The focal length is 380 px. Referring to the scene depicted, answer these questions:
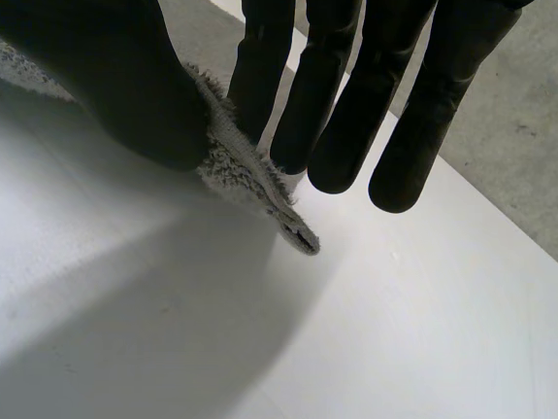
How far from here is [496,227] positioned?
1.763 ft

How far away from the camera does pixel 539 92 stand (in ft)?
1.737

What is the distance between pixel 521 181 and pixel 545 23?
21.8 cm

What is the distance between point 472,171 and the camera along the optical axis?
607mm

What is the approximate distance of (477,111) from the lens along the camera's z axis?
1.885 feet

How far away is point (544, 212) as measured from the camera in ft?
1.890

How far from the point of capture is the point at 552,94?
1.716 feet

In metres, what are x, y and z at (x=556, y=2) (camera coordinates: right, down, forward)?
(0.360, -0.268, 0.488)

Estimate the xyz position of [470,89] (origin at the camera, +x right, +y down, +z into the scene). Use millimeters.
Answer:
(288, -180, 570)

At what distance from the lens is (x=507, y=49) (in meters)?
0.530

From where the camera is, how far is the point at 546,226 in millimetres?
582

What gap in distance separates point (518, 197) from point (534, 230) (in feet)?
0.189

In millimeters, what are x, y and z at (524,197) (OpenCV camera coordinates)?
(377, -18, 583)

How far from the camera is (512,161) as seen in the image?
1.885 feet
